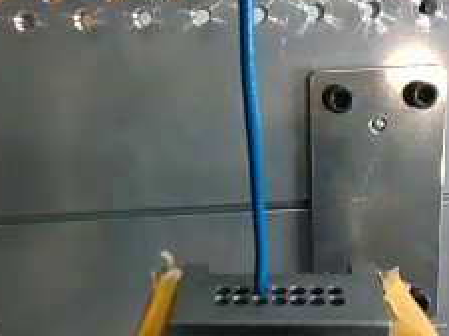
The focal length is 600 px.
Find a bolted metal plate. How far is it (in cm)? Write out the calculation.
Position in the image: (376, 144)
Edge pixels: (312, 180), (442, 180)
Apparent span = 442 - 312 = 130 px
Real span ~ 4.9 cm
Distance = focal length * real span / apparent span = 600 * 4.9 / 130 = 22.6 cm
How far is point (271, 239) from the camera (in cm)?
23.2
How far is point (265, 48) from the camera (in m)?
0.21
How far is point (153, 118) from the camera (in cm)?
21.7
